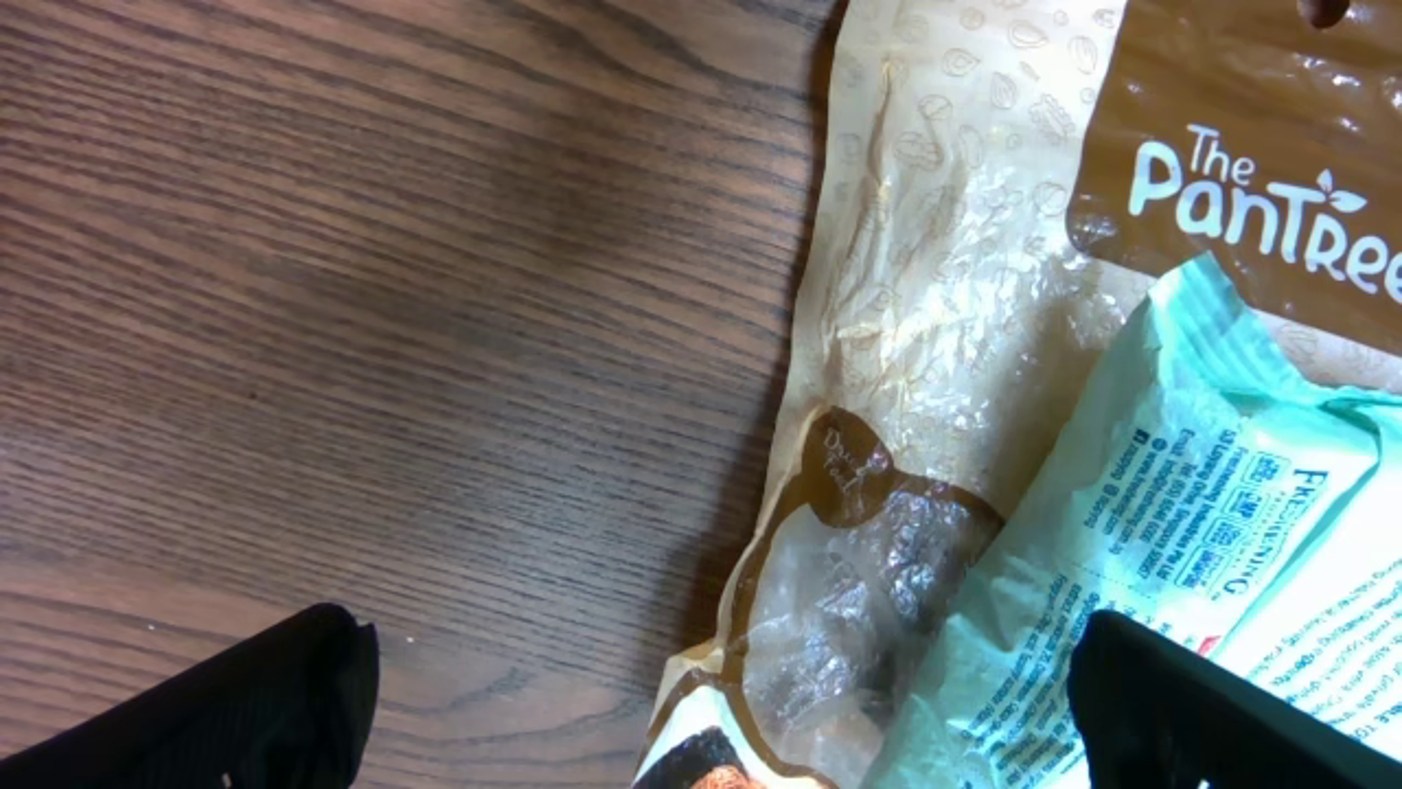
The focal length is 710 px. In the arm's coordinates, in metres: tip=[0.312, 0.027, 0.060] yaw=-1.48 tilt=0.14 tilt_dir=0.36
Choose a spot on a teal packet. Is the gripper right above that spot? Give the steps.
Teal packet: at (1210, 474)
Where the gripper would land: (712, 446)
Offset right in the picture ~ 0.066 m
Offset up in the picture ~ 0.023 m, ignoring height (the point only appears below the landing spot because of the viewpoint)
Picture right, in the arm's axes = (cos(yaw), sin(yaw)) = (cos(-1.48), sin(-1.48)) = (0.091, -0.996)
Picture up, in the arm's axes = (-sin(yaw), cos(yaw)) = (0.996, 0.091)
Move = offset right * picture right + offset up * picture up = 0.066 * (0.091, -0.996) + 0.023 * (0.996, 0.091) = (0.029, -0.064) m
New position = tip + move = (0.312, 0.027) + (0.029, -0.064) = (0.341, -0.037) m
Length of the move = sqrt(0.029**2 + (-0.064)**2) = 0.070 m
Lined up (within 0.02 m)? 0.070 >= 0.02, so no
